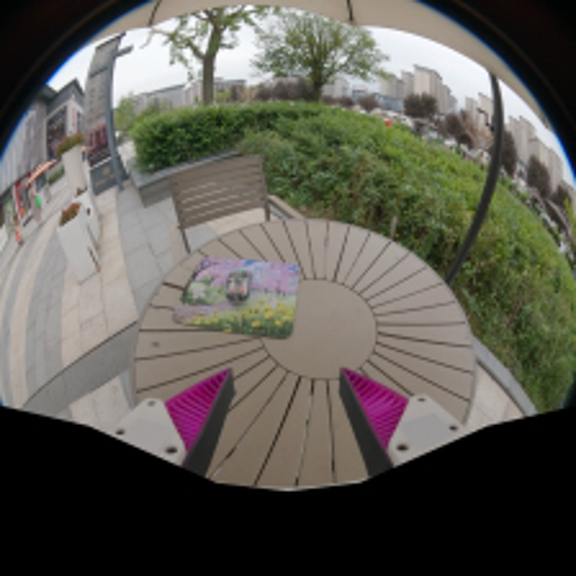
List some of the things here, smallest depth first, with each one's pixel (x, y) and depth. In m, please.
1. colorful floral placemat: [232, 297], 0.486 m
2. brown slatted chair: [219, 189], 1.027 m
3. green hedge: [165, 140], 2.369 m

